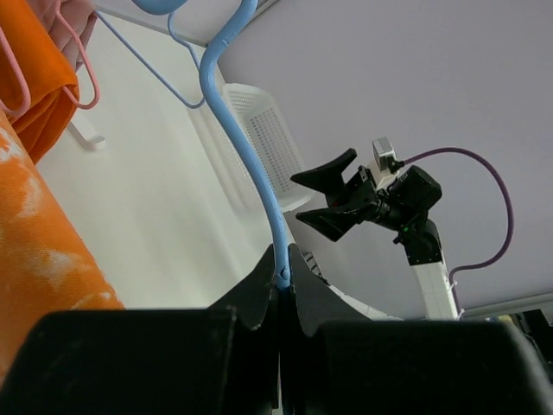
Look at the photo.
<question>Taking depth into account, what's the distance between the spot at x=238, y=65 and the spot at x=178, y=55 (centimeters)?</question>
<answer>about 23.4 cm</answer>
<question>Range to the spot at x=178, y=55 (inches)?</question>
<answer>about 35.1 in</answer>
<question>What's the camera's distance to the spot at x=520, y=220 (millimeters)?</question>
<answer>about 806 mm</answer>
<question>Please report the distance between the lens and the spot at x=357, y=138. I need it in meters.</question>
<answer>about 0.951 m</answer>
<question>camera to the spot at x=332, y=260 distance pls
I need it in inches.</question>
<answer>about 41.8 in</answer>
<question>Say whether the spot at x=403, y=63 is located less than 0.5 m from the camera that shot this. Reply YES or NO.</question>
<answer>NO</answer>
